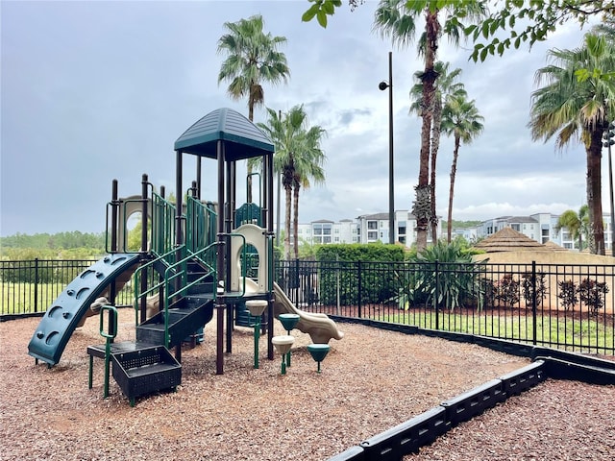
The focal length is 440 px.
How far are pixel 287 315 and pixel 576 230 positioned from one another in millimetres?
61092

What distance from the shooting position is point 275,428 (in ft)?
12.8

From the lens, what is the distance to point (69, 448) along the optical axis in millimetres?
3539

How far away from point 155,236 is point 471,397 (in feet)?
16.7

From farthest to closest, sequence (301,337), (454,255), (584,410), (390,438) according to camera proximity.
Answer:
(454,255) > (301,337) > (584,410) > (390,438)

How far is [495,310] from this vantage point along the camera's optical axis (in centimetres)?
1274

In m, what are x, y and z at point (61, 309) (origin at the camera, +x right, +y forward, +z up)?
(-3.64, 6.46, -1.17)

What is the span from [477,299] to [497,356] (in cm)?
618

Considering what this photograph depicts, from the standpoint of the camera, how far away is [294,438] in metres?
3.69

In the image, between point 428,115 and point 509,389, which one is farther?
point 428,115

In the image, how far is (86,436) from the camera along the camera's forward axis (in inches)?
150

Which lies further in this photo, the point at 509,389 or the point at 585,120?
the point at 585,120

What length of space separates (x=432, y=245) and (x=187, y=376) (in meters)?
10.6

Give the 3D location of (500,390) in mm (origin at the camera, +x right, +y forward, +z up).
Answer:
(2079, 4719, -1726)

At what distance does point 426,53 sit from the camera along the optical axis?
569 inches

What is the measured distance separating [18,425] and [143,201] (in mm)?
3568

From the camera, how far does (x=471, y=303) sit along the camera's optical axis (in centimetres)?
1298

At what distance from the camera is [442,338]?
8.23m

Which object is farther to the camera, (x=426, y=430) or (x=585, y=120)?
(x=585, y=120)

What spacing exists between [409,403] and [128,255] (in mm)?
4746

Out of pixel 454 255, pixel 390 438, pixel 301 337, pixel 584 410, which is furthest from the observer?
pixel 454 255

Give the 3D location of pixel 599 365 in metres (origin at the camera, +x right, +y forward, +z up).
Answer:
(3.79, 5.69, -1.76)

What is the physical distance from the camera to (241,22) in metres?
20.5
